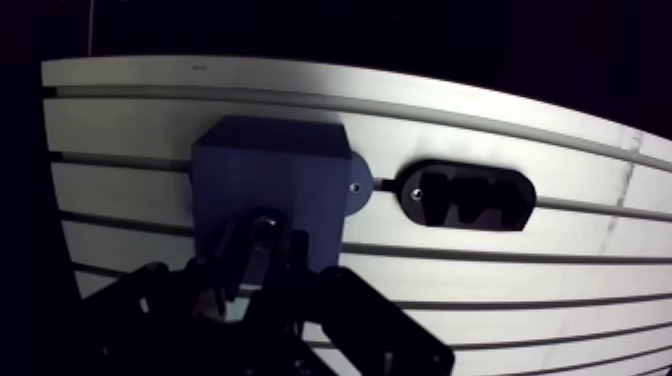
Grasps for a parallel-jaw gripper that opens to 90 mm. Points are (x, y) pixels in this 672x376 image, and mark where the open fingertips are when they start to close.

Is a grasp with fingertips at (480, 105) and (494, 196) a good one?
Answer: No

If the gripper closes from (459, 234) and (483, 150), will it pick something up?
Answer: Yes

